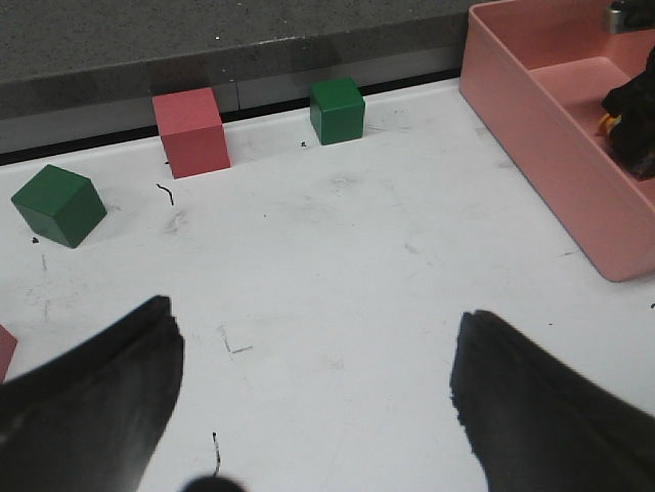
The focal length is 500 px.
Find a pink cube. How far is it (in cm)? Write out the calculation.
Position in the image: (189, 123)
Opposite edges: (183, 92), (199, 173)
Size in pixels = √((199 - 183)² + (173 - 92)²) = 83 px
Real size ≈ 8.1 cm
Distance from the camera = focal length × real size / size in pixels = 500 × 8.1 / 83 = 48.8 cm
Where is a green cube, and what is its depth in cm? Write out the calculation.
Position in the image: (59, 204)
Opposite edges: (35, 230), (87, 178)
Size in pixels = √((87 - 35)² + (230 - 178)²) = 74 px
Real size ≈ 6.9 cm
Distance from the camera = focal length × real size / size in pixels = 500 × 6.9 / 74 = 46.6 cm
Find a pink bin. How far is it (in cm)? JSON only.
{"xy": [542, 62], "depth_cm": 63.0}
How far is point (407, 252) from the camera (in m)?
0.464
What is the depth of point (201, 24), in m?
0.521
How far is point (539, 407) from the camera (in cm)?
8.0
